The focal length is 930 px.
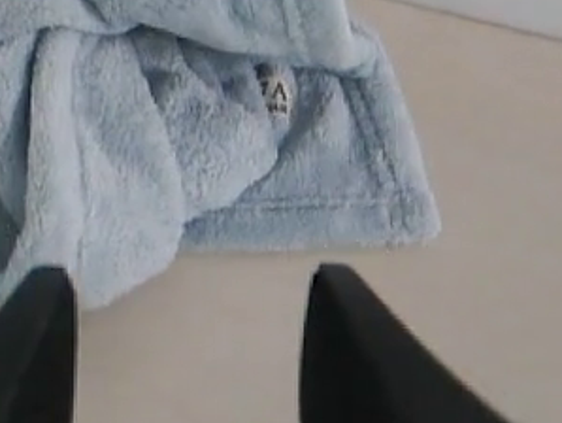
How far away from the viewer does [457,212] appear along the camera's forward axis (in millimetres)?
412

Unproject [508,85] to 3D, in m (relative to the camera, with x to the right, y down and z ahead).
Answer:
(0.108, -0.060, 0.451)

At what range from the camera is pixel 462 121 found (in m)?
0.438

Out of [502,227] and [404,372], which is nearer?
[404,372]

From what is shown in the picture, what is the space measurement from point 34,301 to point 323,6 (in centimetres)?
24.5

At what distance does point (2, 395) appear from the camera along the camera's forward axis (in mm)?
84

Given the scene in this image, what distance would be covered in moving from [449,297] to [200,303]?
0.100 meters

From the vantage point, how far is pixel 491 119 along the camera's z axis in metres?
0.440

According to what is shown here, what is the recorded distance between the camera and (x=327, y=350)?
106 millimetres

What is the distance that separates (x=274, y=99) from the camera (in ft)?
1.351

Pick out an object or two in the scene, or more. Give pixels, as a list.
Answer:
- towel [99,85]

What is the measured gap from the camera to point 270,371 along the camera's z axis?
0.368 meters

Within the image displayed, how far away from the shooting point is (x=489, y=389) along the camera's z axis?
37.1cm

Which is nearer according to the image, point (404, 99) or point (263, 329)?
point (263, 329)

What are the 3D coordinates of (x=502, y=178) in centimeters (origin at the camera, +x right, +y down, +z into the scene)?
(9.7, -1.5, 42.3)

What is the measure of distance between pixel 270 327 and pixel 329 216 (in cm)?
5.7

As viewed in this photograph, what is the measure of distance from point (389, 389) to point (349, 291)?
0.072 feet

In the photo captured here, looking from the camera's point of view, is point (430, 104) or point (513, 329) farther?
point (430, 104)
